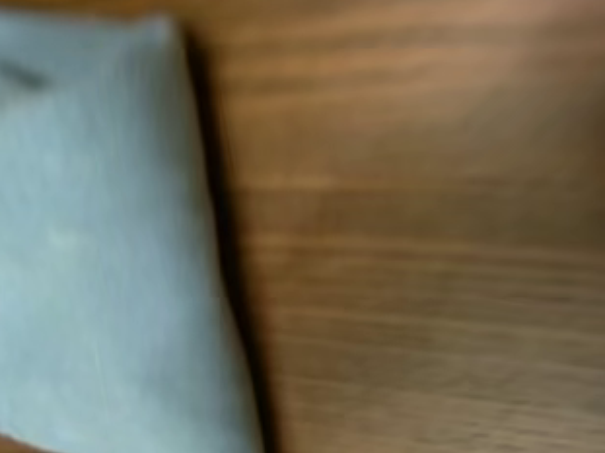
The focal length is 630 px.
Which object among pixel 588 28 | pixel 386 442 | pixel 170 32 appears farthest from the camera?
pixel 386 442

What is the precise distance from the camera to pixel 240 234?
0.189 m

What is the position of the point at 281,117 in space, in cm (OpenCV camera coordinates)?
(-0.6, -2.9, 17.5)

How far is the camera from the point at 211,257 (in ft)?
0.572

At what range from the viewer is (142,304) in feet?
0.561

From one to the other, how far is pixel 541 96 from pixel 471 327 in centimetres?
5.9

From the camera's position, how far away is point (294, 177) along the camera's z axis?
0.178 metres

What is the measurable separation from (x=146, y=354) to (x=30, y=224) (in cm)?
5.0

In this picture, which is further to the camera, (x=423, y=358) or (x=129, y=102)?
(x=423, y=358)

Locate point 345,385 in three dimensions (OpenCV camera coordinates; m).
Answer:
(0.012, 0.048, 0.189)

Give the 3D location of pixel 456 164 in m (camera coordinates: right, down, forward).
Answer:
(0.037, -0.015, 0.162)

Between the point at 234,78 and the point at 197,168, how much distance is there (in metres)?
0.027

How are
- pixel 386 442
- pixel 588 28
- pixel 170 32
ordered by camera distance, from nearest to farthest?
1. pixel 588 28
2. pixel 170 32
3. pixel 386 442

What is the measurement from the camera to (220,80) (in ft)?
0.588

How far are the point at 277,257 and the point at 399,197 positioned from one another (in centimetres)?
4.0

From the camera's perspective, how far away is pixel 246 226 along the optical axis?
0.615 ft

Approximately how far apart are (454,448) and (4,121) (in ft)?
0.506

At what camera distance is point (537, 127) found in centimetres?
15.4

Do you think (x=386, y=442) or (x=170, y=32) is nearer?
(x=170, y=32)

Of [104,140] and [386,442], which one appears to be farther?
[386,442]

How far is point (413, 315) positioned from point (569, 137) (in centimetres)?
5.8

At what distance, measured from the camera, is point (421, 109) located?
0.162 meters

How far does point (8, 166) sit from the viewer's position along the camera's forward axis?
16.7 centimetres
